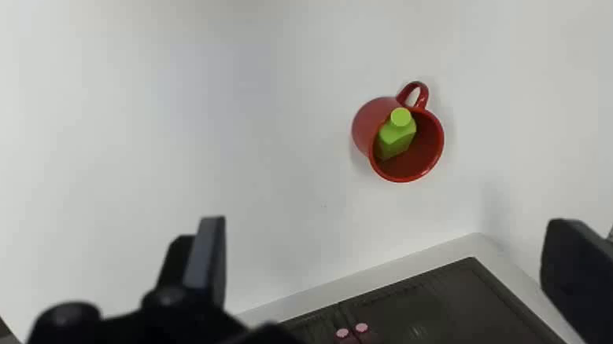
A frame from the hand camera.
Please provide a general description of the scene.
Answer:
A red mug lies on its side on a white surface, with a small green bottle-shaped object in its opening. Black gripper parts appear at the lower left and right edges of the image. A dark panel with a pale border and two small pink round objects are visible near the bottom.
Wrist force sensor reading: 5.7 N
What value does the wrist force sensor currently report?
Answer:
5.7 N
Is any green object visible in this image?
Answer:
Yes, a small green object is visible.
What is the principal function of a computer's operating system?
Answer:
An operating system manages the computer's hardware and provides services to its software.
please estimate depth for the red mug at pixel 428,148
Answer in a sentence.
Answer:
In this image, the depth of the red mug at pixel 428,148 is roughly 673 mm.
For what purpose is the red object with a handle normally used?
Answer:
Holding and drinking beverages
